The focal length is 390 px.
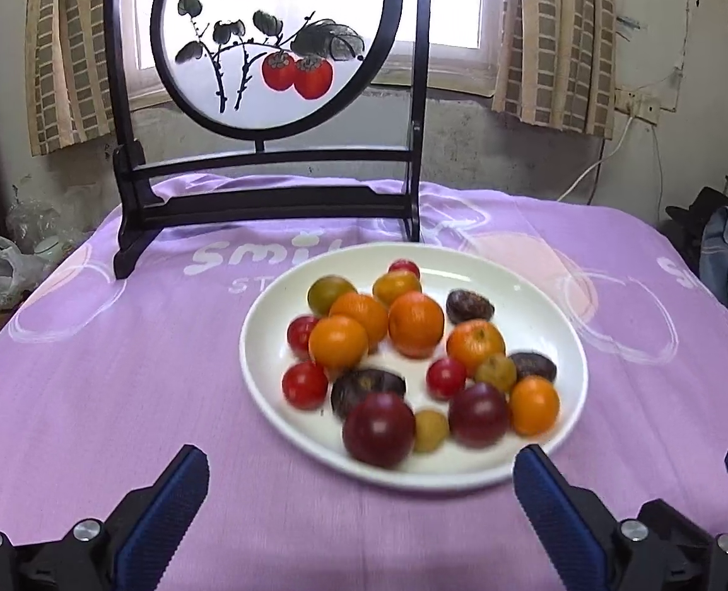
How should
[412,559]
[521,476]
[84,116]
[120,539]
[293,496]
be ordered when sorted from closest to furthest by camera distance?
1. [120,539]
2. [521,476]
3. [412,559]
4. [293,496]
5. [84,116]

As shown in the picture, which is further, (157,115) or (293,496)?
(157,115)

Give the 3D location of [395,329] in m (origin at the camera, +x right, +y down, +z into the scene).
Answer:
(0.023, 0.025, 0.279)

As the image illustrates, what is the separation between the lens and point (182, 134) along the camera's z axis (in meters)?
0.963

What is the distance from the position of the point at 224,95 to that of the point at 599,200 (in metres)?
1.113

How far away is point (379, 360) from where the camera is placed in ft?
0.943

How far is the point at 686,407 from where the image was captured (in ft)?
0.796

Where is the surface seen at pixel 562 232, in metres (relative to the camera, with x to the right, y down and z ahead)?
(0.267, -0.092, 0.473)

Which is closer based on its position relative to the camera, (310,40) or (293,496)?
(293,496)

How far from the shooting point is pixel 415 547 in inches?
6.92

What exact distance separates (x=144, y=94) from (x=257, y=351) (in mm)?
1041

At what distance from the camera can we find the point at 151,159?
3.267ft

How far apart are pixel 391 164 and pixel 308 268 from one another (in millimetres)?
793

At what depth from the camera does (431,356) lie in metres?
0.293

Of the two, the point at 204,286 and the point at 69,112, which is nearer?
the point at 204,286

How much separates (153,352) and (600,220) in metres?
0.614

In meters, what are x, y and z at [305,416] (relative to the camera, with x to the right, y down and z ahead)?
(-0.038, 0.076, 0.236)

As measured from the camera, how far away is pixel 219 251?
42.4 cm

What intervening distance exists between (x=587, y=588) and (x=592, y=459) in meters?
0.207

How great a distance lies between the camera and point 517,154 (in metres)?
1.011

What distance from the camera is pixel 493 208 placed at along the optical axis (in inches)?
20.26

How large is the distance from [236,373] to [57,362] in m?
0.183

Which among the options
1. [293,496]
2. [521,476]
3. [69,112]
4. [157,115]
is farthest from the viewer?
[157,115]
